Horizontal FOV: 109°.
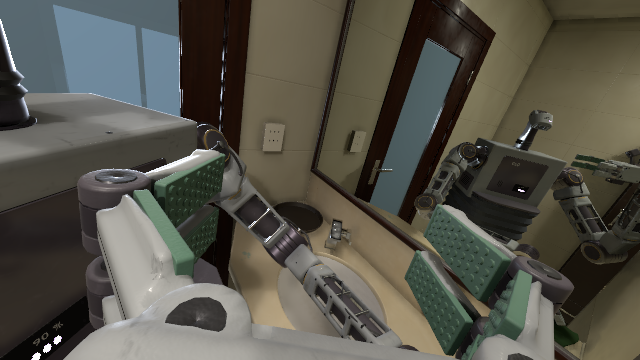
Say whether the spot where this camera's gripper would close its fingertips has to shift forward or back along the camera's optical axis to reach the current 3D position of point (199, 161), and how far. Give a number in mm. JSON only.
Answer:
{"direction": "back", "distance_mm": 32}

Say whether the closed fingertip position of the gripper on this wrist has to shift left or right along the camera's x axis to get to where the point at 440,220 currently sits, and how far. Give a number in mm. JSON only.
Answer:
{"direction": "right", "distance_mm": 59}

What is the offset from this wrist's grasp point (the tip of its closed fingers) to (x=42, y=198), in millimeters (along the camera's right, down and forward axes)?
(-224, -8, 57)

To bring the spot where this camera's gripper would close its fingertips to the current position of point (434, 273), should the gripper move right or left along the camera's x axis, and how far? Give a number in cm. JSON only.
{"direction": "right", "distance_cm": 5.5}

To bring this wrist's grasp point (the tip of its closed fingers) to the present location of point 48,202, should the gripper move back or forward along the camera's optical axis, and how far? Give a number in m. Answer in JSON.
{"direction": "forward", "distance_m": 0.061}

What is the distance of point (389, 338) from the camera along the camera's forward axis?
42.2 cm

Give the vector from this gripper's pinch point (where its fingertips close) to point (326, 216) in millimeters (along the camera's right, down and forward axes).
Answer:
(31, 163, 1048)

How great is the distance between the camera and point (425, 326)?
2.449ft

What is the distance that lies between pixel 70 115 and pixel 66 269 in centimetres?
16.3

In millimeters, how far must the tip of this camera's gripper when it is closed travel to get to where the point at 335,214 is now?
1000

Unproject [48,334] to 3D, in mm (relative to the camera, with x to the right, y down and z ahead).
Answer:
(-254, 144, 216)

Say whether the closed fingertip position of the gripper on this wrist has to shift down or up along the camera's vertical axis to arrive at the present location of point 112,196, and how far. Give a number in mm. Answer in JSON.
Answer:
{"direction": "up", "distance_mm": 19}

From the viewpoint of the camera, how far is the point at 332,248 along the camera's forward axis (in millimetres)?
992

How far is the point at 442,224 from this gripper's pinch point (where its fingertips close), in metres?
0.06

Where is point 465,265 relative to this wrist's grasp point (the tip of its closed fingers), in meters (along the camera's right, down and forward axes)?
(0.058, 0.013, -0.031)

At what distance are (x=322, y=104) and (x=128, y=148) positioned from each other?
0.94m

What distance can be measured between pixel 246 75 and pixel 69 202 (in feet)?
2.53

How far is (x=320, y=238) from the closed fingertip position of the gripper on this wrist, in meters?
0.95

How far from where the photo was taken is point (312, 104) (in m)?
1.07

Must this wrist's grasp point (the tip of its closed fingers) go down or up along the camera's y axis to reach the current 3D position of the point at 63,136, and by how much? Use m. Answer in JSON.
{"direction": "up", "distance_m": 0.061}
